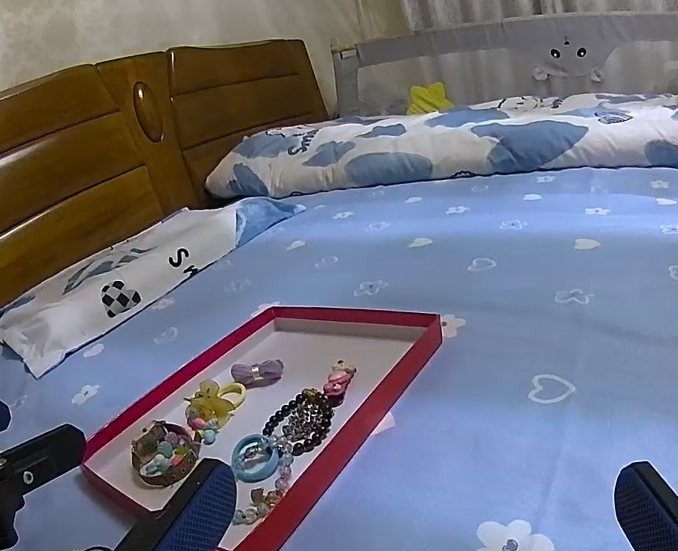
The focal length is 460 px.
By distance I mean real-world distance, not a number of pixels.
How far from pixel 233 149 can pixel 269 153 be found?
7.59 inches

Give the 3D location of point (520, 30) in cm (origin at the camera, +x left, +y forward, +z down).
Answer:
(-60.8, 140.2, -91.8)

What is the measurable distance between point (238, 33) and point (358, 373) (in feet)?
5.316

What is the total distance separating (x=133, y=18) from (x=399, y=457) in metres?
1.502

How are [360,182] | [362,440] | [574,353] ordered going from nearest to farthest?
[362,440], [574,353], [360,182]

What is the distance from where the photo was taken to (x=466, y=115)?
118.6 cm

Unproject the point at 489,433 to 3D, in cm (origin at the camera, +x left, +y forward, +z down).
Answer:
(-9.8, 27.6, 10.4)

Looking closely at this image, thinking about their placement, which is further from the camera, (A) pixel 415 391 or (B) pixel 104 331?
(B) pixel 104 331

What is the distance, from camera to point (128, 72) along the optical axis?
1146 mm

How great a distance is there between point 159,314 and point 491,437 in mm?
574

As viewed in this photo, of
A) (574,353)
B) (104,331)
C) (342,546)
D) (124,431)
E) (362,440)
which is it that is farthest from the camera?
(104,331)

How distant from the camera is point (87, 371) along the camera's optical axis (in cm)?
54.6

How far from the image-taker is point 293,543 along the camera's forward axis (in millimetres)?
225

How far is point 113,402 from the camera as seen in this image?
0.447 metres

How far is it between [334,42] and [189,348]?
6.500 feet

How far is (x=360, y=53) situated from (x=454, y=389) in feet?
5.828

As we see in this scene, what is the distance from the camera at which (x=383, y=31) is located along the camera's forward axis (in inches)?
91.10

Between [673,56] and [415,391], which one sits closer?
[415,391]

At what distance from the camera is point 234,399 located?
40.1 centimetres

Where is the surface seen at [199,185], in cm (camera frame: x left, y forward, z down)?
(43.1, 134.1, -28.0)

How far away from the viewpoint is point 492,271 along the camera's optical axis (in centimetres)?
51.9

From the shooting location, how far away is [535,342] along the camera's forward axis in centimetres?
36.3

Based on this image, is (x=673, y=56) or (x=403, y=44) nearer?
(x=673, y=56)
